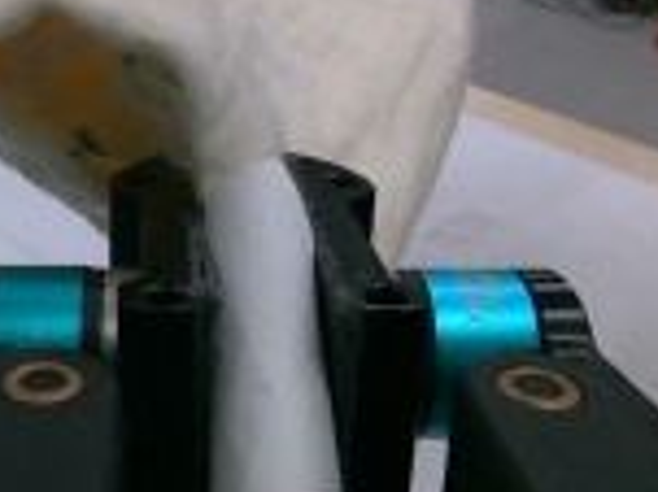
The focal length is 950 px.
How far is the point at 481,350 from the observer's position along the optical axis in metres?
0.087

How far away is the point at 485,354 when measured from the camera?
8.7 cm

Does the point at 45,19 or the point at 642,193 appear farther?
the point at 642,193

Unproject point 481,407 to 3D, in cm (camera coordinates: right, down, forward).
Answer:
(1.1, 1.2, 7.5)

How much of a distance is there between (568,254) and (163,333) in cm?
44.1

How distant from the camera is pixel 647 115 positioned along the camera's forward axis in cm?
273.9

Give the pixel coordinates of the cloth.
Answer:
[263, 63]

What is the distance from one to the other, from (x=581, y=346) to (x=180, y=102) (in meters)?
0.060

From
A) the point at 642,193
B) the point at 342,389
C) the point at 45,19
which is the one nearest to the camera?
the point at 342,389

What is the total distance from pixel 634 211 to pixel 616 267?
7.1cm

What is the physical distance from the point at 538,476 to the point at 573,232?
0.463 m

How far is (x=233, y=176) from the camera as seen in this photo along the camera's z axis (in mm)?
119

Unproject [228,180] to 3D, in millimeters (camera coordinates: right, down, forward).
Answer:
(-13, -8, 118)

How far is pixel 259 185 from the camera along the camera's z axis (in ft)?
0.379

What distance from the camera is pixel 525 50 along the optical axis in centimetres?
304.7

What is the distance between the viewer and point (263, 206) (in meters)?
0.109

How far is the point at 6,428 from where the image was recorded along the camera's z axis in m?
0.066

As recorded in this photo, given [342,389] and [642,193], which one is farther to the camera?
[642,193]
